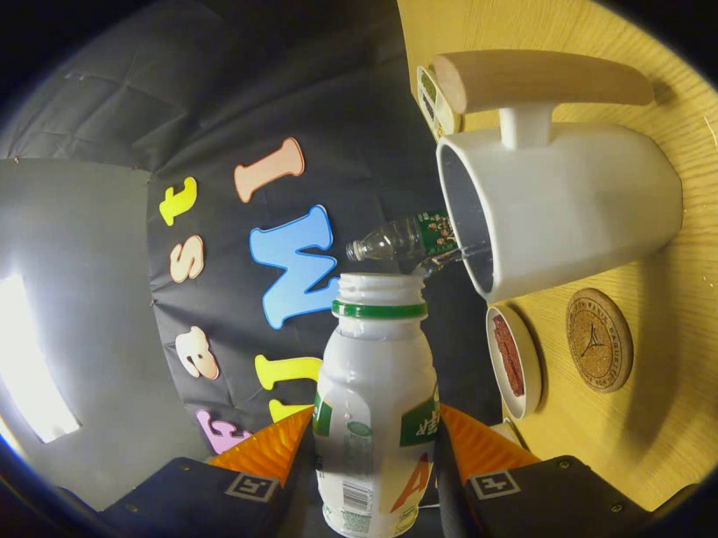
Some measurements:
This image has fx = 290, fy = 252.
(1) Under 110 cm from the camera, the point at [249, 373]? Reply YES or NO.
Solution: YES
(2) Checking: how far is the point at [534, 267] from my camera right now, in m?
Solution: 0.081 m
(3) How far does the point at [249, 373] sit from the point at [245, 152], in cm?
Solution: 83.8 cm
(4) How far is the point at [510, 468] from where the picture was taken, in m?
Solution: 0.062 m
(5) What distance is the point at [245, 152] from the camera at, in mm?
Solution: 856 mm
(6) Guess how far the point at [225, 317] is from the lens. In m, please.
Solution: 0.846 m
